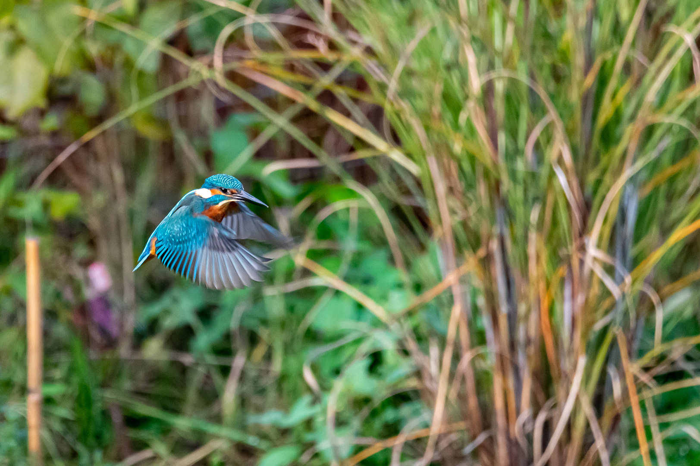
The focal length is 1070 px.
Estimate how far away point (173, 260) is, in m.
0.997
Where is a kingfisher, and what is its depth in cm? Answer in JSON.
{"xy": [213, 237], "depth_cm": 103.3}
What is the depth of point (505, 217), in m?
1.460
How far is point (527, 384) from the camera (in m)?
1.447
